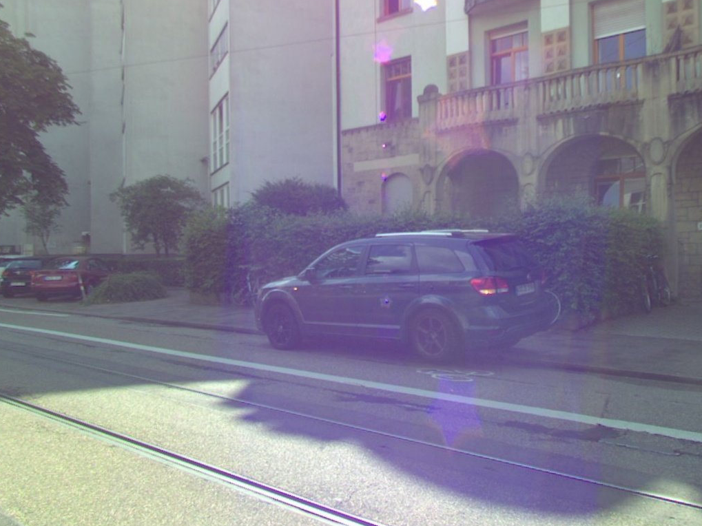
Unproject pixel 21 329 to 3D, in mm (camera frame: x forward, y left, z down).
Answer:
(14485, 6764, 1316)

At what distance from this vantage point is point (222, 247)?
1829cm

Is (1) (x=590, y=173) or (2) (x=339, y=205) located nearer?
(1) (x=590, y=173)

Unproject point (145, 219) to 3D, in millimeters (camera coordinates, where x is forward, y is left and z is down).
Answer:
(30125, 8871, -1823)

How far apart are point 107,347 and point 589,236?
317 inches

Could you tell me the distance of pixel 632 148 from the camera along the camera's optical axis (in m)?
16.0

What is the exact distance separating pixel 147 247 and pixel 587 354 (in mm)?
28179

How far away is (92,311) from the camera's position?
18.9 m

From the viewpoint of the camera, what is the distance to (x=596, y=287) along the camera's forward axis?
1159 centimetres

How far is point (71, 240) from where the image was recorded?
44975 millimetres

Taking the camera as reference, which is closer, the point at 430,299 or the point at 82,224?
the point at 430,299

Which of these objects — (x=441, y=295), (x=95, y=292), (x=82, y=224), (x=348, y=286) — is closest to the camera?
(x=441, y=295)

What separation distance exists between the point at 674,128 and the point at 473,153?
5.16 m

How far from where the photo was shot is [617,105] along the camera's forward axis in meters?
14.6

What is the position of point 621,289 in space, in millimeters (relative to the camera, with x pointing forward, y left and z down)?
(12480, -4987, 475)

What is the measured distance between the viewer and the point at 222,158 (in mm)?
35251

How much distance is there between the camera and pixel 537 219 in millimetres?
11754

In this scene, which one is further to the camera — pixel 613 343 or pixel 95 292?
pixel 95 292

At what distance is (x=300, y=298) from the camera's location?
10.3 m

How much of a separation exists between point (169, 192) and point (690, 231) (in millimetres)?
25615

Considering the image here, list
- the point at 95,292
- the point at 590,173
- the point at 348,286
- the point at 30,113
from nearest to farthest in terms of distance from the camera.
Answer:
the point at 348,286 < the point at 590,173 < the point at 95,292 < the point at 30,113

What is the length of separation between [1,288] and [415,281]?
20323 mm

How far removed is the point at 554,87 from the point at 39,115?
70.3 feet
